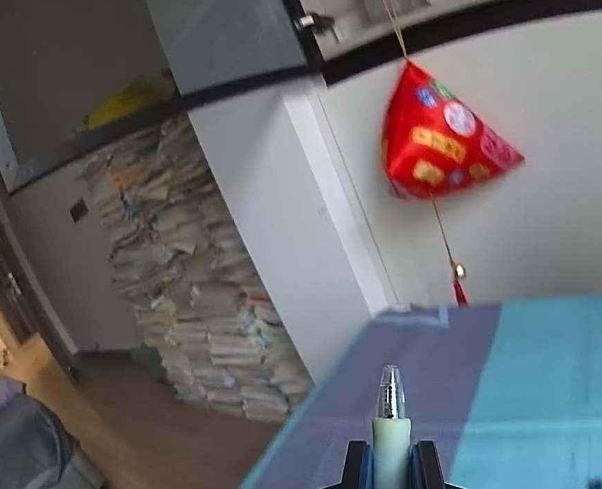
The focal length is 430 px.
Distance of the surface at x=398, y=447 from the lens? Measure in cm. Use a full sentence.
=> The image puts the surface at x=398, y=447 at a depth of 10.9 cm.
What is the distance between the camera and the surface at x=210, y=329? Measure in cm. Use a full sentence.
=> Along the camera's viewing axis, the surface at x=210, y=329 is 128.2 cm out.
In this photo, does the surface at x=598, y=26 lie less than 20 cm from the point the shot was taken from? (Y/N)
=> N.
does the camera sit more than 100 cm from the surface at x=579, y=258
(Y/N)
=> N.
i need the depth for the surface at x=354, y=192
Measure in cm. Use a full sentence.
=> Seen from the camera, the surface at x=354, y=192 lies at a depth of 73.3 cm.
Give an estimate of the distance between the surface at x=116, y=345 and the surface at x=579, y=258. Measure in cm. Use a full sentence.
=> Measured in 3D, the distance from the surface at x=116, y=345 to the surface at x=579, y=258 is 282.8 cm.
